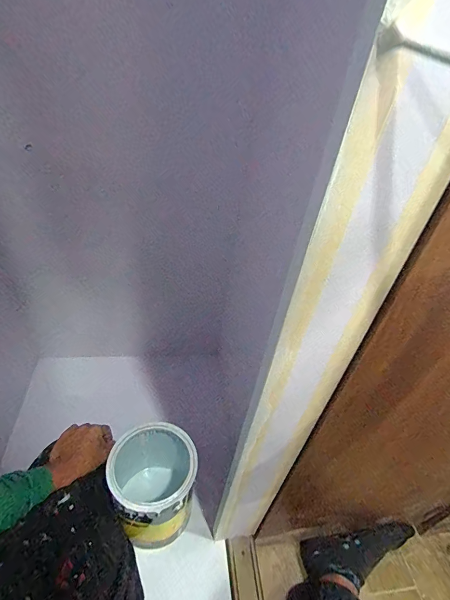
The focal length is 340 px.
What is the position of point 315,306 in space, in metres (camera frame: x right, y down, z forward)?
(0.079, 0.005, 0.295)

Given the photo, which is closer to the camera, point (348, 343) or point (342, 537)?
point (348, 343)

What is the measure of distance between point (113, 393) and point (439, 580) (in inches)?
35.61

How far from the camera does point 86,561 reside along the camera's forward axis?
1.852ft

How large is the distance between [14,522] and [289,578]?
1.936 ft

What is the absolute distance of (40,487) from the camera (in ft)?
1.780

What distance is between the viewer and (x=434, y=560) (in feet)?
2.777

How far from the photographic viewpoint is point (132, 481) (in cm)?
76.7

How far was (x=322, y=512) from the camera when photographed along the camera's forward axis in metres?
0.730

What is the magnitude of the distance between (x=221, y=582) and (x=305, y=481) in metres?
0.260

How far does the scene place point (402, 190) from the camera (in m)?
0.232

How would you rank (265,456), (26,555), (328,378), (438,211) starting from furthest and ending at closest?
(26,555)
(265,456)
(328,378)
(438,211)

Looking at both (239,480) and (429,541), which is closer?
(239,480)

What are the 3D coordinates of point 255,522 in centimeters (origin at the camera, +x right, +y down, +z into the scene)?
(5.9, 43.9, 66.7)

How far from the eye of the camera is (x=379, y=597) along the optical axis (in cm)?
78.3

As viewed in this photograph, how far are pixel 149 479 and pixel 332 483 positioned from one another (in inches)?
16.15

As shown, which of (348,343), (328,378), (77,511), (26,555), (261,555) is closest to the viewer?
(348,343)

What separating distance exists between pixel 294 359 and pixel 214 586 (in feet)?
1.917

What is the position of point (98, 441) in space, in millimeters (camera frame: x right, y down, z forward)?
(-257, 287, 683)

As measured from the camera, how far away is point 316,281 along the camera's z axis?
0.907 feet

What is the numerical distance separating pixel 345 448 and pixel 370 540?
206 mm

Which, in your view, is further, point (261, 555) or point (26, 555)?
point (261, 555)

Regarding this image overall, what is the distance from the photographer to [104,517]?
0.620m
